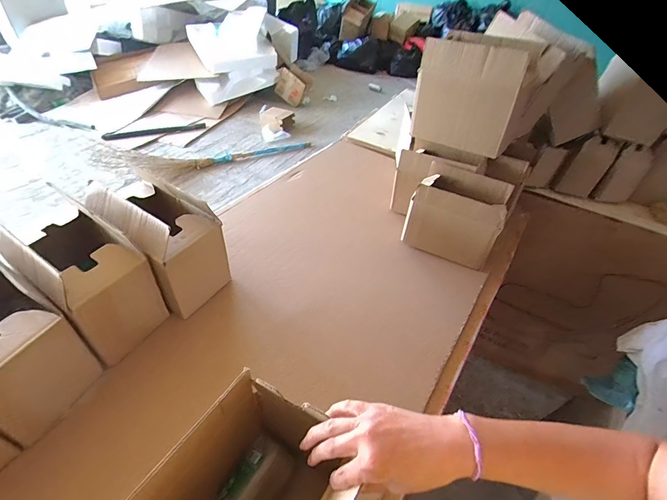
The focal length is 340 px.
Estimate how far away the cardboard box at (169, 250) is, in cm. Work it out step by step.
Opposite edges: (93, 182), (198, 310)
Real span ≈ 32.9 cm
Apparent span = √((198 − 93)² + (310 − 182)²) = 166 px
Distance = focal length × real span ÷ apparent span = 340 × 32.9 ÷ 166 = 67.4 cm
